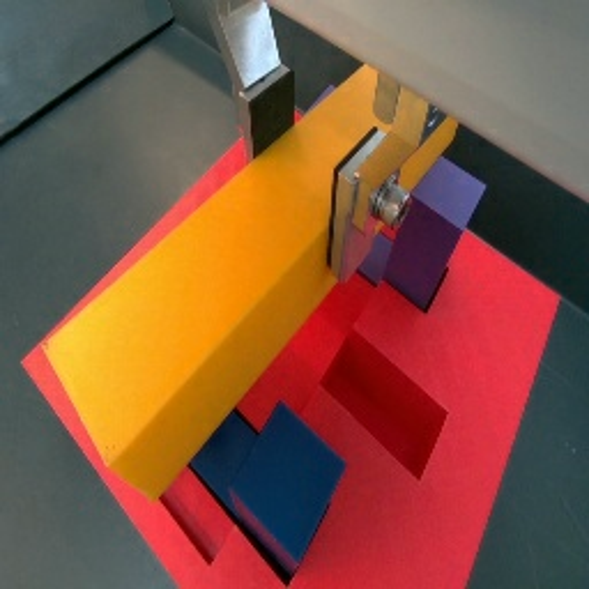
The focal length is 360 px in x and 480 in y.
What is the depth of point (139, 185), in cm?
32.9
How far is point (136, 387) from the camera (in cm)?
9.3
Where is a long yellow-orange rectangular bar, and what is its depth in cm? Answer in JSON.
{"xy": [159, 360], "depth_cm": 9.7}
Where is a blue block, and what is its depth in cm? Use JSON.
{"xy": [288, 479], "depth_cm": 12.5}
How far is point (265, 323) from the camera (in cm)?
11.8
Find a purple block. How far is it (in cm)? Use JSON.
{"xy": [442, 205], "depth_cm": 18.0}
